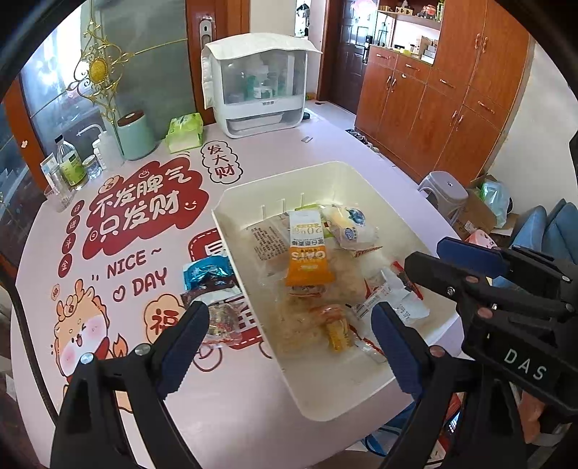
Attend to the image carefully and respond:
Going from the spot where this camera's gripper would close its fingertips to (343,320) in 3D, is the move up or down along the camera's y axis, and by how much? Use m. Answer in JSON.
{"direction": "down", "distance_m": 0.062}

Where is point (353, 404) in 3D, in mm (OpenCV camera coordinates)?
(60, 146, 157)

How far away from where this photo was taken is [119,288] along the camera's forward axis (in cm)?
29.6

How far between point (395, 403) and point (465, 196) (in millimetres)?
1324

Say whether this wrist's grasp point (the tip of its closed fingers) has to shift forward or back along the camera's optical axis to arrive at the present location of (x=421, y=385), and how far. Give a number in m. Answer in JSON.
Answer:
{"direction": "back", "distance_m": 0.075}

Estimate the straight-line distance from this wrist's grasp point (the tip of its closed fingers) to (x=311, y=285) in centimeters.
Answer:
12.9

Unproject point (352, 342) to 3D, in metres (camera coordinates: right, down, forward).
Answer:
(0.085, 0.129, 0.264)

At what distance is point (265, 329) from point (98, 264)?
352 millimetres

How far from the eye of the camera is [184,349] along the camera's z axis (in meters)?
0.081

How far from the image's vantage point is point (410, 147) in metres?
1.581

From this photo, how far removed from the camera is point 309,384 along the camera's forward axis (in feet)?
0.780

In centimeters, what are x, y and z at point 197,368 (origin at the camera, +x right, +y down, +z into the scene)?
(-11.9, 16.3, 24.3)

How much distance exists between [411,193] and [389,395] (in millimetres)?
437

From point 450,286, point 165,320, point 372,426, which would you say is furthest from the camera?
point 165,320

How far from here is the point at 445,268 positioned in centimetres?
9.7

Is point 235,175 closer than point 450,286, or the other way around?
point 450,286

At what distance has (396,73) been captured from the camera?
1.290 m

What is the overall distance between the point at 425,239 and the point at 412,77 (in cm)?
171.6

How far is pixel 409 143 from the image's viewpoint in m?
1.568

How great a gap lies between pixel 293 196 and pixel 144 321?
12.63 inches

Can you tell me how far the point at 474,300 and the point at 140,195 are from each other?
0.572 meters

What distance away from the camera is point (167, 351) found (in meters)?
0.070

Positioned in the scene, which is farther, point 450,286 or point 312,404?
point 312,404

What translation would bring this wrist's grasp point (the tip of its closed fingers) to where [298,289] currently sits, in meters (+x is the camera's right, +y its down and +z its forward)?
(0.013, 0.017, 0.126)

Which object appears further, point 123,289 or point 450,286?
point 123,289

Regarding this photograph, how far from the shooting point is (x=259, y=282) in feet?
1.014

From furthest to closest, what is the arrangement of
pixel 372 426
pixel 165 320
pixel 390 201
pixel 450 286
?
1. pixel 390 201
2. pixel 165 320
3. pixel 372 426
4. pixel 450 286
